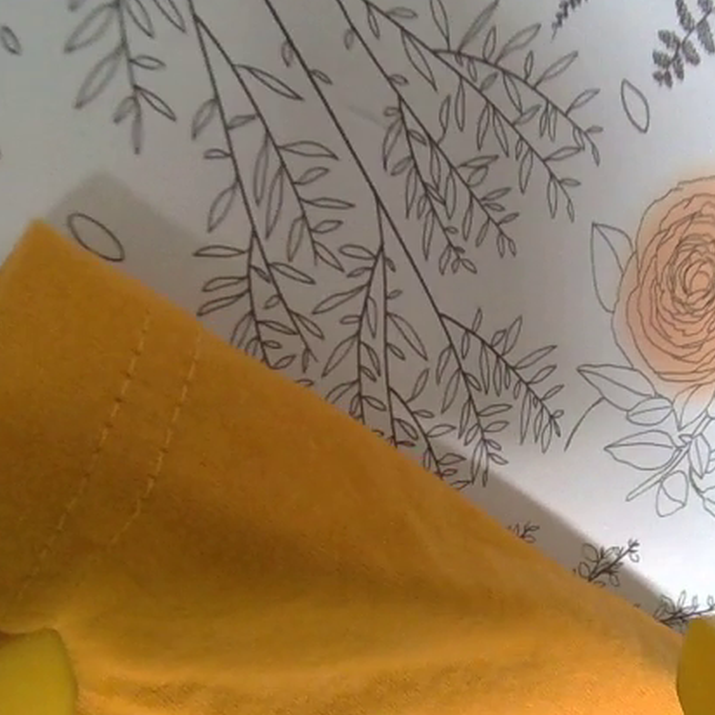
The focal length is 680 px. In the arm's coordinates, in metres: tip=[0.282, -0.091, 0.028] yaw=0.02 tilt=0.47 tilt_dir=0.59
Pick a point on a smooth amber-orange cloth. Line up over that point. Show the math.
Smooth amber-orange cloth: pixel (304, 634)
Going straight down, the gripper lands at: (355, 637)
Gap right in the picture ≈ -0.007 m
Gap up in the picture ≈ 0.001 m
Picture right, in the arm's axes = (cos(yaw), sin(yaw)) = (cos(0.02), sin(0.02)) = (1.000, 0.020)
Picture up, in the arm's axes = (-sin(yaw), cos(yaw)) = (-0.020, 1.000)
Move = gap right × picture right + gap up × picture up = -0.007 × (1.000, 0.020) + 0.001 × (-0.020, 1.000) = (-0.007, 0.001) m
New position = tip + move = (0.282, -0.091) + (-0.007, 0.001) = (0.275, -0.090) m
Distance to move = √((-0.007)² + 0.001²) = 0.007 m
Already lined up (within 0.02 m)? 0.007 < 0.02, so yes
